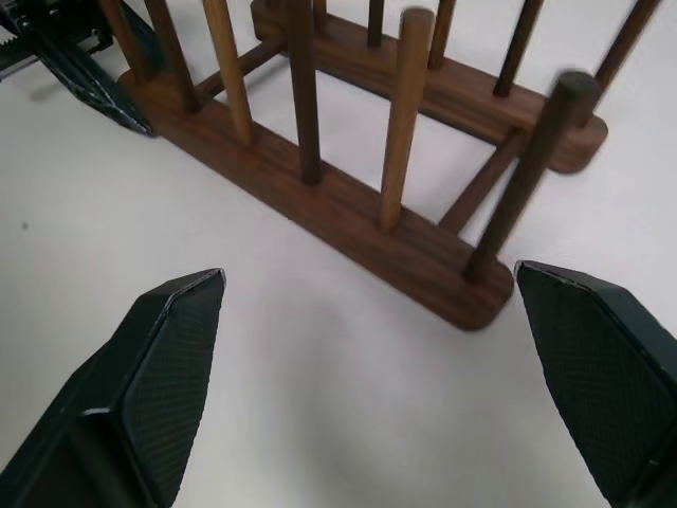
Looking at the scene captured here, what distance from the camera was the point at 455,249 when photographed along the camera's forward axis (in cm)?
15.7

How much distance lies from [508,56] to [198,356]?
0.19 meters

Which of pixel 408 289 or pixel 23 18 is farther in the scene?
pixel 23 18

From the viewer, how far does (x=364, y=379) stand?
0.14 meters

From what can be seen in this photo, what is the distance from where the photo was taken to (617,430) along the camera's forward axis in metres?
0.07

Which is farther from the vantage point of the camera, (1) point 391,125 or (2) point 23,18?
(2) point 23,18

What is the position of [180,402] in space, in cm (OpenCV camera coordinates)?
(-2.7, 2.6, 7.3)

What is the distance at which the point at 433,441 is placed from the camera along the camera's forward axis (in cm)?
12.9

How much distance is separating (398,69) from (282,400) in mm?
108

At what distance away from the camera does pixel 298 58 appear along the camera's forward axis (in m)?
0.13

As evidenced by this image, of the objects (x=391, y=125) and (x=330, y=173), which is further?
(x=330, y=173)

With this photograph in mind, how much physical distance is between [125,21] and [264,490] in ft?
0.70

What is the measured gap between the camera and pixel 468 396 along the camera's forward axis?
13.7 centimetres

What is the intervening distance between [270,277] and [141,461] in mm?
110

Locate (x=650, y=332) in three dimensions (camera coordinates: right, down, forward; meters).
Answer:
(0.050, 0.013, 0.065)

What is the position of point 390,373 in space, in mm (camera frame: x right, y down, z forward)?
(20, 41, 144)

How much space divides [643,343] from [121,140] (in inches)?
9.59

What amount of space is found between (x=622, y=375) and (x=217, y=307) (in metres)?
0.08

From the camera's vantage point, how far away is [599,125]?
0.19 m

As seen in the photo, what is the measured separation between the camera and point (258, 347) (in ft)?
0.50

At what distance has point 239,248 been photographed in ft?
0.59
